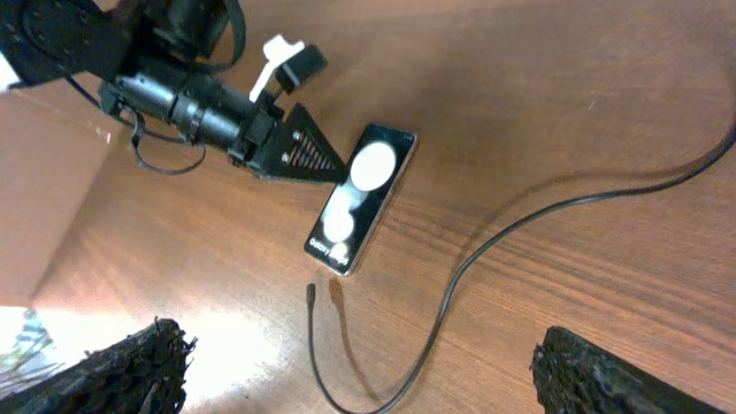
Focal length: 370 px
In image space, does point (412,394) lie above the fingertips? no
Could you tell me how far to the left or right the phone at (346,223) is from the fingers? left 21 mm
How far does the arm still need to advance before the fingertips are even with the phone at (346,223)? 278 mm
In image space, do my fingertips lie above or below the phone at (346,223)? below
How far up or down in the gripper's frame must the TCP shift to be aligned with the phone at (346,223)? down 109 mm
